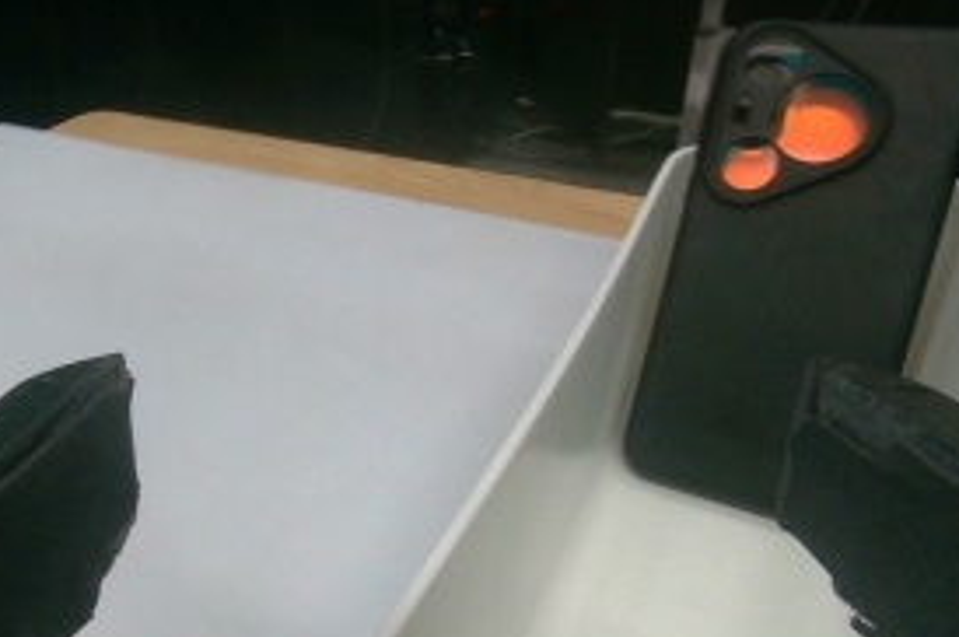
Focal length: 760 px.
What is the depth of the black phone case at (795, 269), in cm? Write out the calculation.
Physical size ≈ 16.2 cm
Edges: (729, 503), (864, 28)
Size in pixels = √((864 − 729)² + (503 − 28)²) = 494 px
Depth = focal length × physical size / size in pixels = 760 × 16.2 / 494 = 24.9 cm
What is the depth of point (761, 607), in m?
0.23
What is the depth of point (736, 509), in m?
0.26
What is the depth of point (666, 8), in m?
1.59
